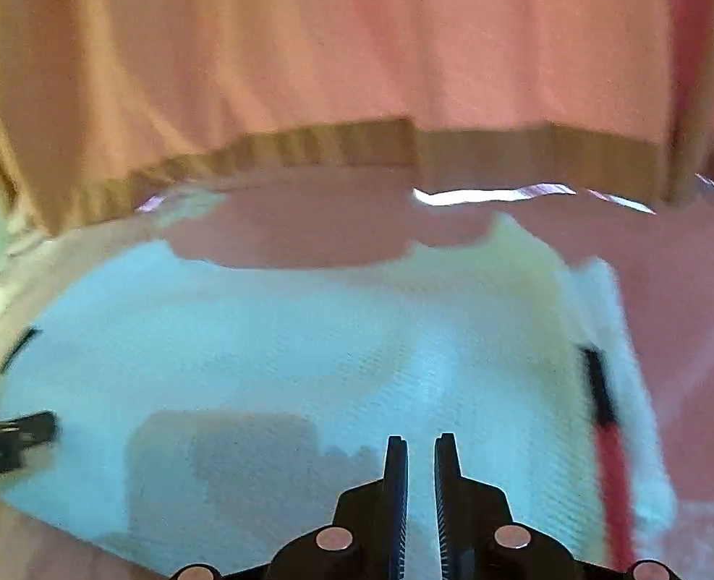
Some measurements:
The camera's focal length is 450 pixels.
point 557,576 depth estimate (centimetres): 6
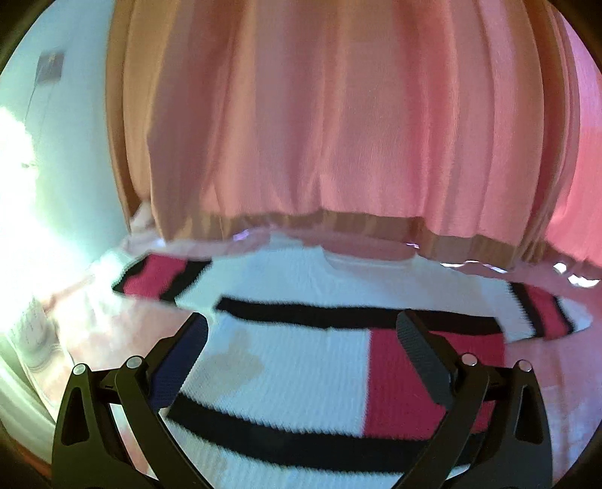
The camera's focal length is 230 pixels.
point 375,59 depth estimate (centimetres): 29
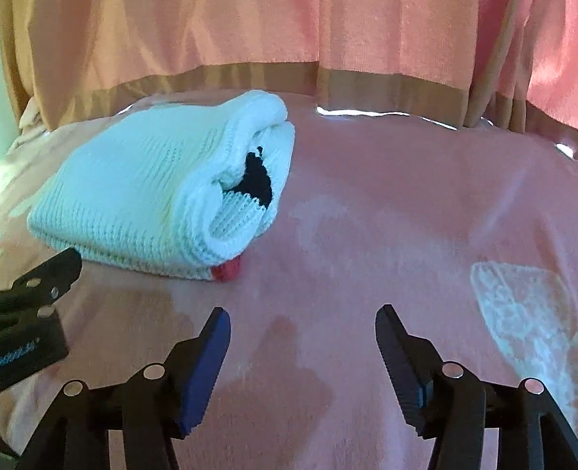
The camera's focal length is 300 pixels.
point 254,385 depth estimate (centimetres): 16
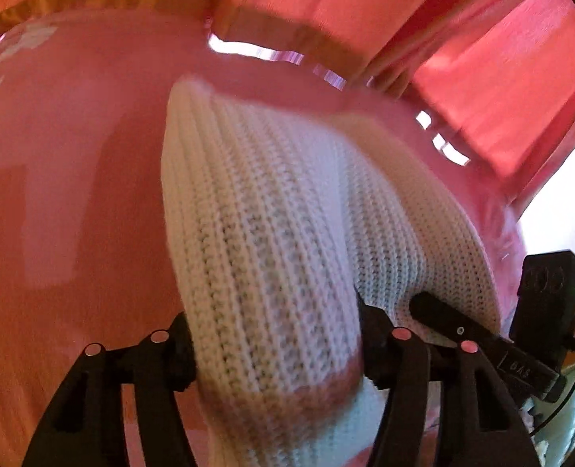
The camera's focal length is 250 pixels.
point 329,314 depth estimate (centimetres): 8
